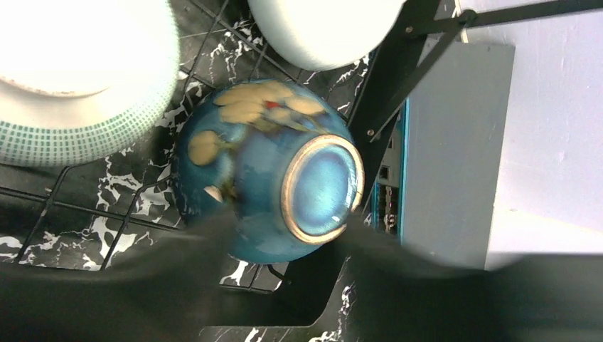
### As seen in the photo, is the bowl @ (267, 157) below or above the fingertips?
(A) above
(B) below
(A)

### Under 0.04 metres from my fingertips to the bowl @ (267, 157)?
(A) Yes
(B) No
(A)

